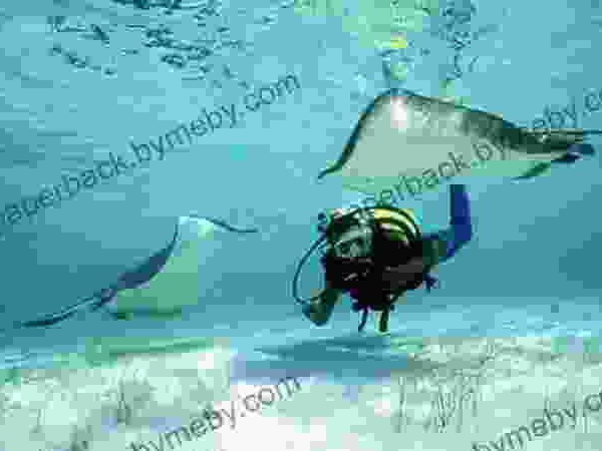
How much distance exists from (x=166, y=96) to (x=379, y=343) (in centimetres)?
1370

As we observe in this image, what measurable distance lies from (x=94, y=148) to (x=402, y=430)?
24.8 meters

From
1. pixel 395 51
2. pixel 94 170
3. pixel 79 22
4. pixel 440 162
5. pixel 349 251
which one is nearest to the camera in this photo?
pixel 349 251

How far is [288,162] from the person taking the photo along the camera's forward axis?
33.7 m

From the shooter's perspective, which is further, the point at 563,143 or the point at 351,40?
the point at 351,40

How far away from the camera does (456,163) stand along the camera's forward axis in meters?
5.74

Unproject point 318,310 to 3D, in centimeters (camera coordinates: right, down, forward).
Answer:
(13, 63, 393)

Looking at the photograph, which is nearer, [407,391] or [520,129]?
[520,129]

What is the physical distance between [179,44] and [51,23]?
344cm

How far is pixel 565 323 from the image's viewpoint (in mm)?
13757

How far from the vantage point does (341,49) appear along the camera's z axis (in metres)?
16.9

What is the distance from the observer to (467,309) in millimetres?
25816

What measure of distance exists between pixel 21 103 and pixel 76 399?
641 inches

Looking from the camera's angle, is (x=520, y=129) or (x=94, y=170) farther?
(x=94, y=170)

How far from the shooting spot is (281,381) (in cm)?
764

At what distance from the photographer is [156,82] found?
1894 centimetres

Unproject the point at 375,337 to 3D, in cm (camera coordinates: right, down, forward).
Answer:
(175, 261, 1229)

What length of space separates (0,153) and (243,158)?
491 inches

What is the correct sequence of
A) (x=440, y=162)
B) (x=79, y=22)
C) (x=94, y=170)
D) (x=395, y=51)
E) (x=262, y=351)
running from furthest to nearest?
(x=94, y=170) > (x=395, y=51) > (x=79, y=22) > (x=262, y=351) > (x=440, y=162)

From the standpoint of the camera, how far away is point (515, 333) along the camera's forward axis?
12.2m

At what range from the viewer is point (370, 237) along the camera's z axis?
3.46 m

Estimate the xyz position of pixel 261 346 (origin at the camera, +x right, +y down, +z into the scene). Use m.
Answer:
(-0.96, 2.94, 12.85)

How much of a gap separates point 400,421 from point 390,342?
560 centimetres
